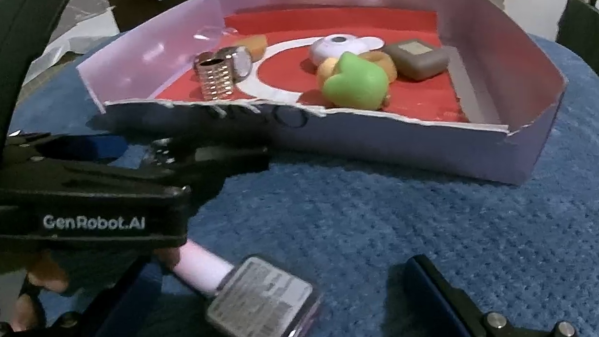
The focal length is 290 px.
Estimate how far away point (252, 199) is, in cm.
15.2
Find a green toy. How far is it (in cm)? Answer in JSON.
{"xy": [358, 84], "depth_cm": 16.8}
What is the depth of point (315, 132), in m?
0.146
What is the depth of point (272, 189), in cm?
15.5
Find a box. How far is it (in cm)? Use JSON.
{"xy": [508, 86], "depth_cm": 15.2}
